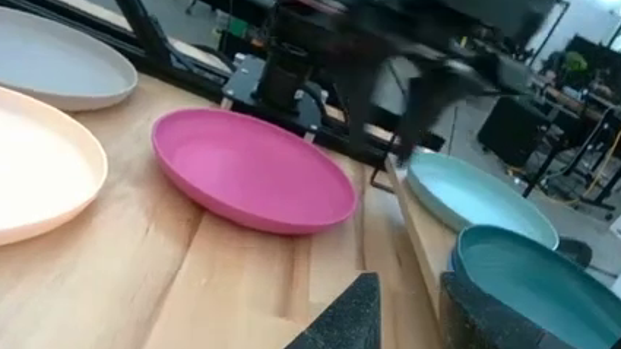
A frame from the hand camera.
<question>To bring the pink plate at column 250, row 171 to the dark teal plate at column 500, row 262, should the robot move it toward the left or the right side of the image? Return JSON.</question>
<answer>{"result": "right"}</answer>
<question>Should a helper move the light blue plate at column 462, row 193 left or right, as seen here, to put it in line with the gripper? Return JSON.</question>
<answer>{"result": "left"}</answer>
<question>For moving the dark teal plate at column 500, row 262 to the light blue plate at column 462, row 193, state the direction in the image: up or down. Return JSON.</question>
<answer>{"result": "up"}</answer>
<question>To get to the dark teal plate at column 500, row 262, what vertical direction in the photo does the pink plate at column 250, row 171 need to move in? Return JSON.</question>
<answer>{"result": "down"}</answer>
